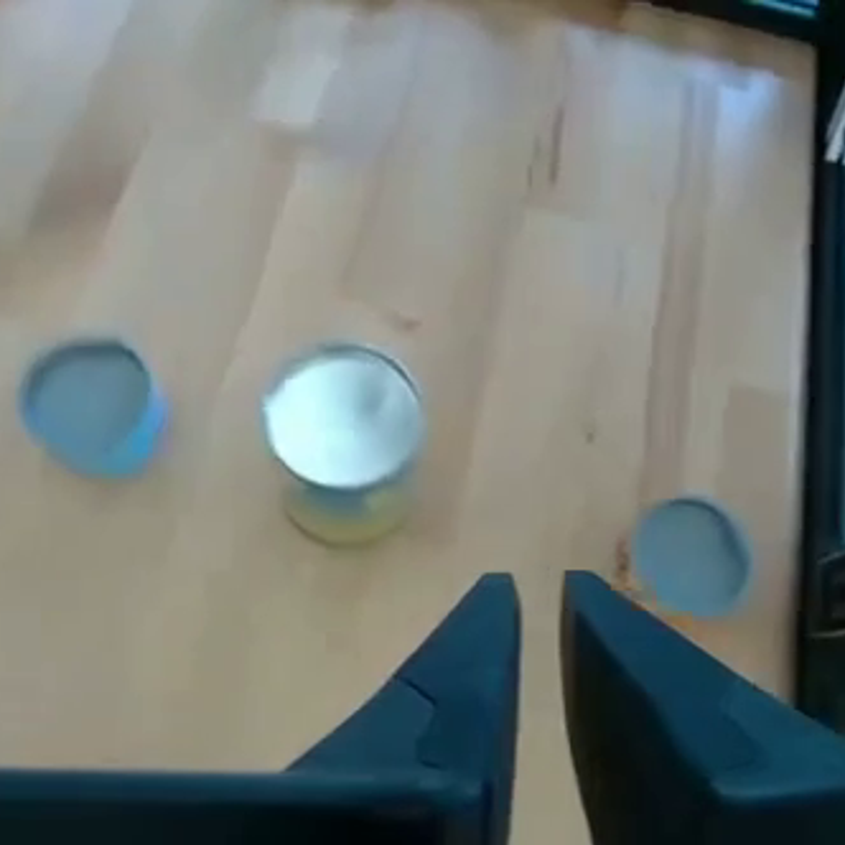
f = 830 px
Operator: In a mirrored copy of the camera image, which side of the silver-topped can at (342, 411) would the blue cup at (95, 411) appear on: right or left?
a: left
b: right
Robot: b
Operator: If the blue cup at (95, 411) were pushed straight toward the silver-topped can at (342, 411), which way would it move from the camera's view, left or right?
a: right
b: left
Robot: a
